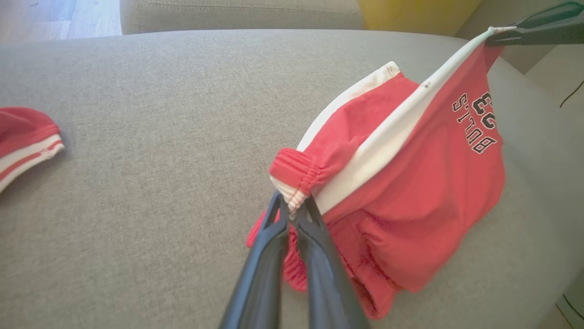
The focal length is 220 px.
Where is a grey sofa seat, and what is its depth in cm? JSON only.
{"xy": [147, 15], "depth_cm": 39.9}
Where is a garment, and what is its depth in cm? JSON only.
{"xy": [396, 160], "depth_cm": 13.5}
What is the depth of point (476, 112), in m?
0.214
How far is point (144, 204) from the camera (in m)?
0.158
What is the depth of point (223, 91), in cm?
23.2
